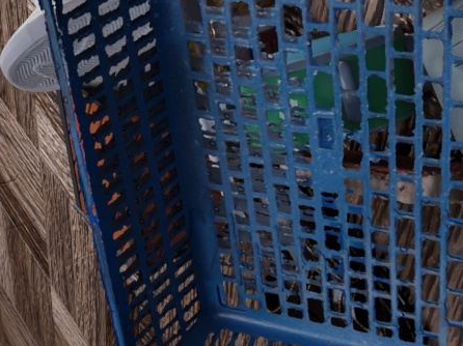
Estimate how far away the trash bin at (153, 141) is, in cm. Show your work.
Opposite edges: (152, 30), (152, 282)
Physical size ≈ 24.3 cm
Size in pixels = 282 - 30 = 252 px
Focal length ≈ 950 px
Depth = focal length * physical size / size in pixels = 950 * 24.3 / 252 = 91.6 cm
